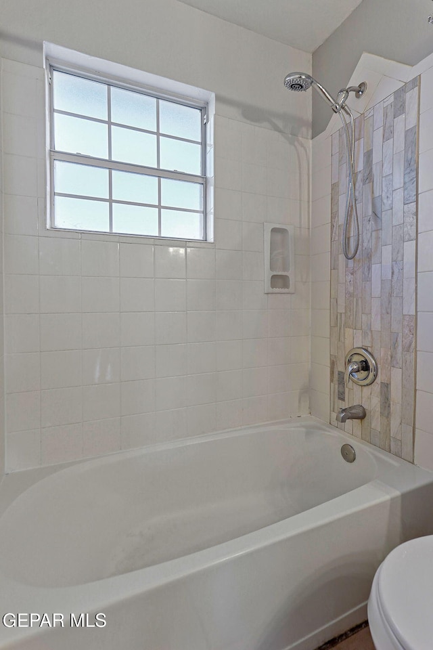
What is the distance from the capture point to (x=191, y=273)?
1.71m

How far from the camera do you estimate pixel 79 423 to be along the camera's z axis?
1.52 metres

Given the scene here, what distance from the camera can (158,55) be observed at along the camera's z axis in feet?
5.24

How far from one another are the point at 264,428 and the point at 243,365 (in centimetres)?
37

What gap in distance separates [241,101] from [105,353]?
5.06 ft

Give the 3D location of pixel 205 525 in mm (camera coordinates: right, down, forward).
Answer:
(-55, 980, 1585)

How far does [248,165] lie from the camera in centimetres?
184

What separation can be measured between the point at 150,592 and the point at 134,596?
0.04 metres

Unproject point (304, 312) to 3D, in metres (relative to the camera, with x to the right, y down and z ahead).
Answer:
(0.56, -0.08, 2.04)

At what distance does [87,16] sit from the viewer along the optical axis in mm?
1457

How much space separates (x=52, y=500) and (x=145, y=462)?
1.36 ft

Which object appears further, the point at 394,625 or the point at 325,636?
the point at 325,636

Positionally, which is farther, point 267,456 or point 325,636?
point 267,456

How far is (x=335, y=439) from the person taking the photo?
1.75 meters

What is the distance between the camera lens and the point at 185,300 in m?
1.71

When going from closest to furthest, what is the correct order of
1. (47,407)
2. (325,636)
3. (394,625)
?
(394,625) → (325,636) → (47,407)

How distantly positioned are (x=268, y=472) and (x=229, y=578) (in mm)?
908

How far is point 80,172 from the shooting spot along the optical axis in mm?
1592

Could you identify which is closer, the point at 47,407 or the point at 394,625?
the point at 394,625

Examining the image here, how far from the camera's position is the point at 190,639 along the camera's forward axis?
903mm

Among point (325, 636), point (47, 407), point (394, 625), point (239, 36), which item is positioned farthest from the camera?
point (239, 36)

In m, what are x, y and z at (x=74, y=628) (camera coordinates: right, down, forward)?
(-0.34, 0.72, 0.76)

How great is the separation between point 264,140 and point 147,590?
81.7 inches
